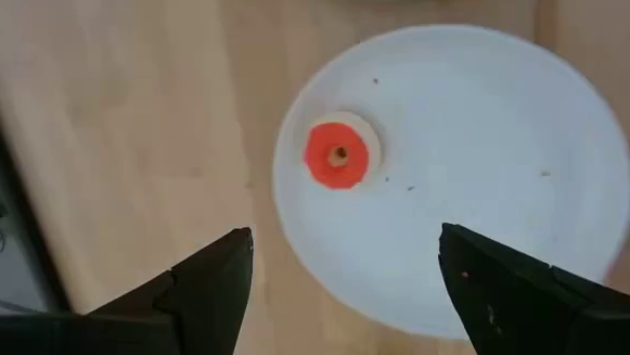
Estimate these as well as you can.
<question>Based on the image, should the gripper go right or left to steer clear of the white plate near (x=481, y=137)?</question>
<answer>left</answer>
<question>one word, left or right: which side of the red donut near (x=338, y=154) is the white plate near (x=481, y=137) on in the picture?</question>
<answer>right</answer>
